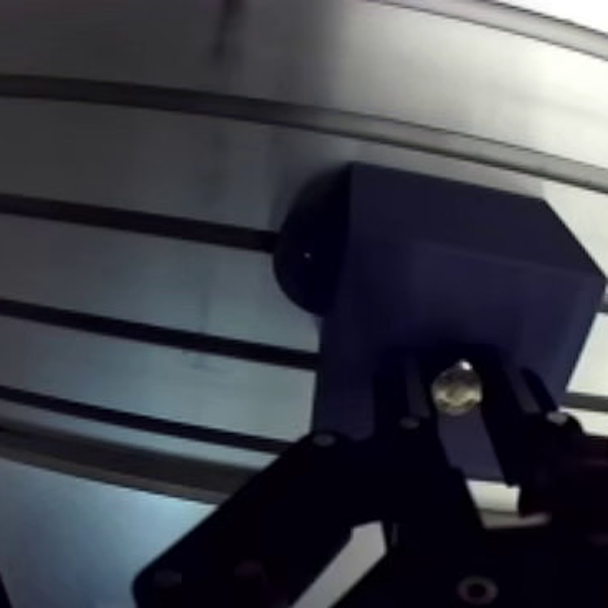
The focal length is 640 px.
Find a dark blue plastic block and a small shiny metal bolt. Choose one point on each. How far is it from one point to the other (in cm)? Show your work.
Dark blue plastic block: at (448, 265), depth ~ 16.5 cm
Small shiny metal bolt: at (453, 387), depth ~ 17.2 cm
Difference in the image plane ~ 3.3 cm
Depth difference = 17.2 - 16.5 = 0.7 cm
Total distance = sqrt(difference in the image plane**2 + depth difference**2) = sqrt(3.3**2 + 0.7**2) = 3.4 cm
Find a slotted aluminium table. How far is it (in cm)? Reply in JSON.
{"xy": [109, 164], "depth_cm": 22.5}
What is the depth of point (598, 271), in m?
0.168
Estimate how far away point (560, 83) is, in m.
0.207
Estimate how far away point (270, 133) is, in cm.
21.9
